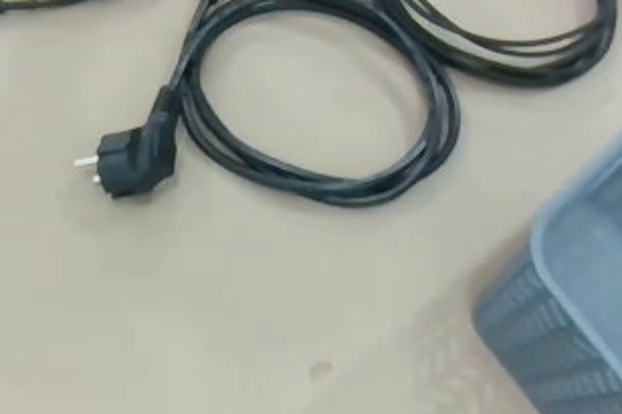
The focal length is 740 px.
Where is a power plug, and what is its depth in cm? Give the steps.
Position in the image: (138, 154)
Opposite edges: (99, 186), (177, 125)
Span in pixels = √((177 − 99)² + (186 − 125)²) = 99 px
Physical span ≈ 5.3 cm
Distance = focal length × physical span / span in pixels = 740 × 5.3 / 99 = 39.6 cm
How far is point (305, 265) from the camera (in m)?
0.397
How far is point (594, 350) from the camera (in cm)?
26.8
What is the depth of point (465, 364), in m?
0.382
